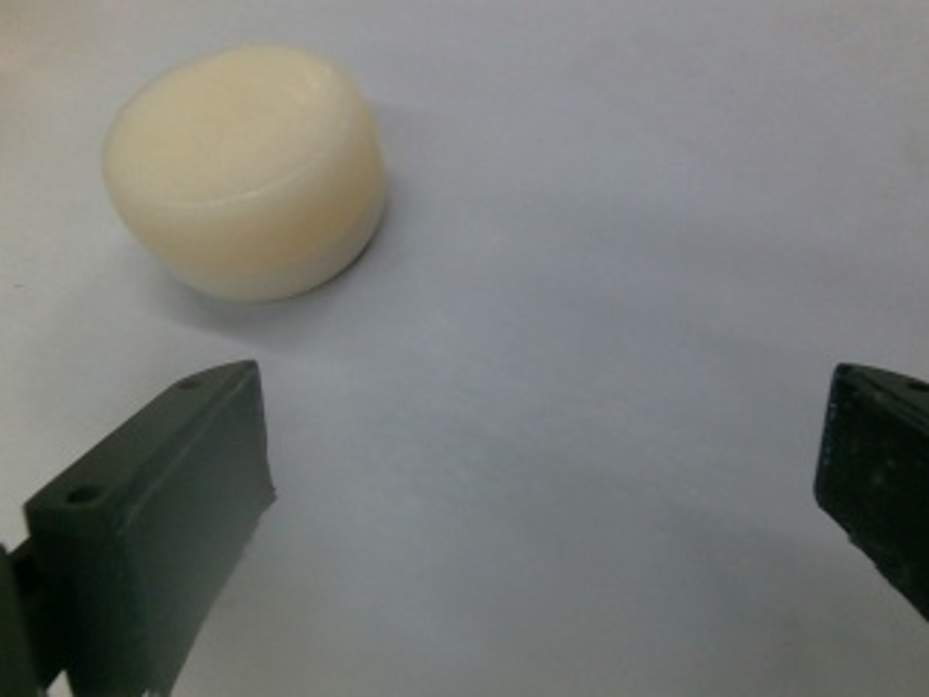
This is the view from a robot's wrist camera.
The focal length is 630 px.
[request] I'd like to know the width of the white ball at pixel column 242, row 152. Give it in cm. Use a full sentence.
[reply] The estimated width of the white ball at pixel column 242, row 152 is 6.3 centimetres.
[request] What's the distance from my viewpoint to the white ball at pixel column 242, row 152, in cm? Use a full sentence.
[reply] The range from the camera to the white ball at pixel column 242, row 152 is 14.6 centimetres.
